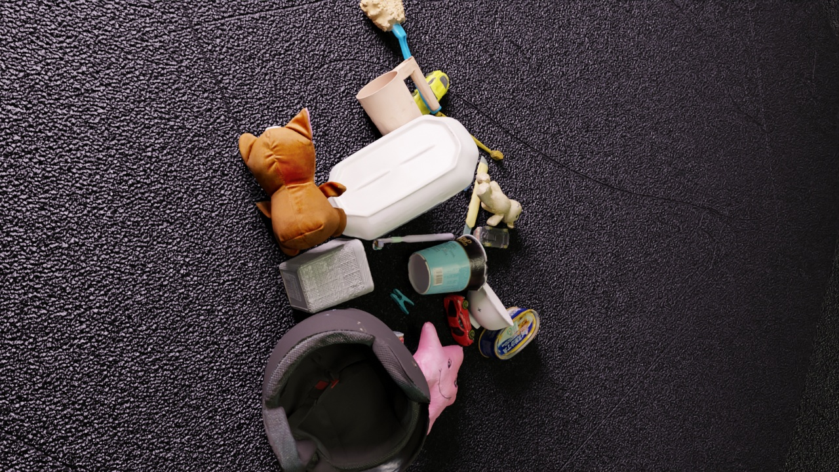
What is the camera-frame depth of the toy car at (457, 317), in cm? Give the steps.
Edge pixels: (453, 294), (465, 346)
Actual span parallel to the image plane ≈ 10.4 cm
Span in the image = √((465 − 453)² + (346 − 294)²) = 53 px
Focal length ≈ 600 px
Distance = focal length × actual span / span in the image = 600 × 10.4 / 53 = 117.7 cm
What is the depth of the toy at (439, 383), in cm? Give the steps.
Edge pixels: (428, 322), (427, 434)
Actual span parallel to the image plane ≈ 20.7 cm
Span in the image = √((428 − 427)² + (434 − 322)²) = 112 px
Distance = focal length × actual span / span in the image = 600 × 20.7 / 112 = 110.9 cm
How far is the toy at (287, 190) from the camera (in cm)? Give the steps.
Edge pixels: (268, 127), (320, 244)
Actual span parallel to the image plane ≈ 19.2 cm
Span in the image = √((320 − 268)² + (244 − 127)²) = 128 px
Distance = focal length × actual span / span in the image = 600 × 19.2 / 128 = 90.0 cm
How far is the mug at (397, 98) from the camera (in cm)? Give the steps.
Edge pixels: (367, 114), (427, 82)
Actual span parallel to the image plane ≈ 11.7 cm
Span in the image = √((427 − 367)² + (114 − 82)²) = 68 px
Distance = focal length × actual span / span in the image = 600 × 11.7 / 68 = 103.2 cm
